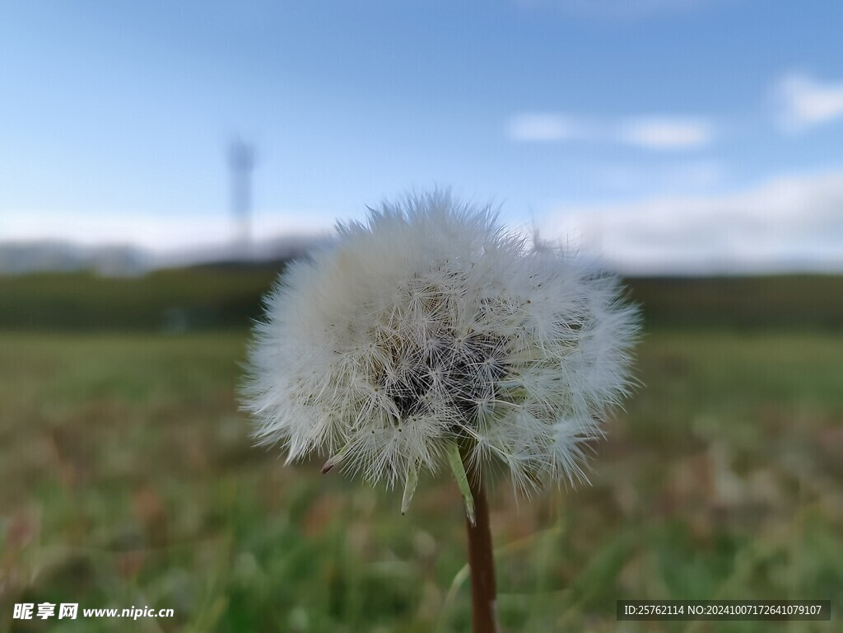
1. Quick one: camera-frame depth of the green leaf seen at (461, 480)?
62 mm
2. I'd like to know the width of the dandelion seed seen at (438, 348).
43 mm
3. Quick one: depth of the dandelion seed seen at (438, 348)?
71 mm
